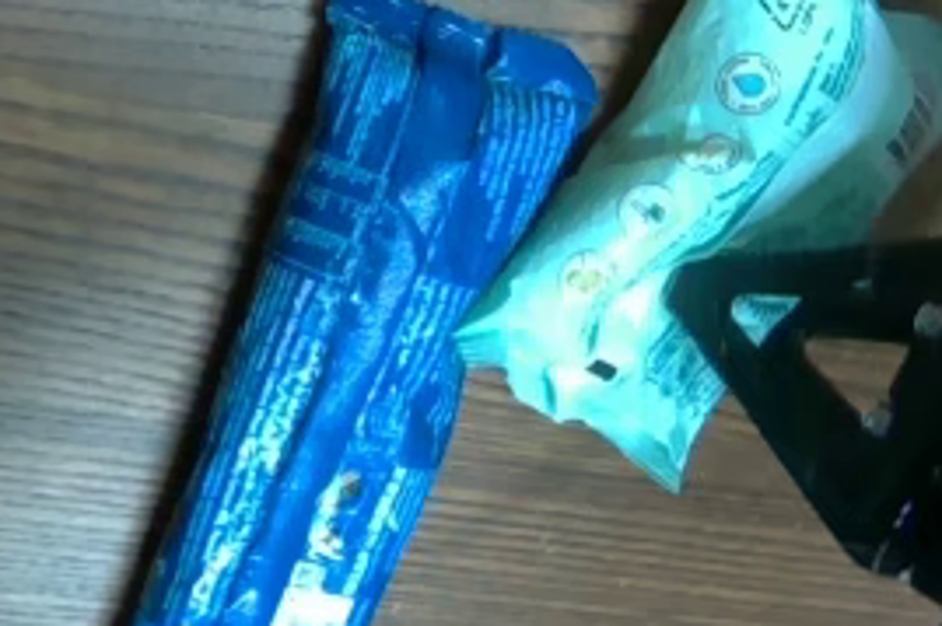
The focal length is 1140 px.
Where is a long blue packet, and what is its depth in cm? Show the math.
Location: (456, 96)
Opposite edges: (227, 377), (442, 451)
Span in the image = √((442 - 227)² + (451 - 377)²) = 227 px
Physical span ≈ 5.1 cm
Depth = focal length · physical span / span in the image = 1140 · 5.1 / 227 = 25.6 cm
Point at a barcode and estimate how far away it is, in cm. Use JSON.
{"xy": [915, 131], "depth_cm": 25.7}
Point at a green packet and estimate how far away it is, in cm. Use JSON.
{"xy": [789, 110], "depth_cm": 23.8}
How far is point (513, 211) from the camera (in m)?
0.242
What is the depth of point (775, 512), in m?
0.317
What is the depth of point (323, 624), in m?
0.264
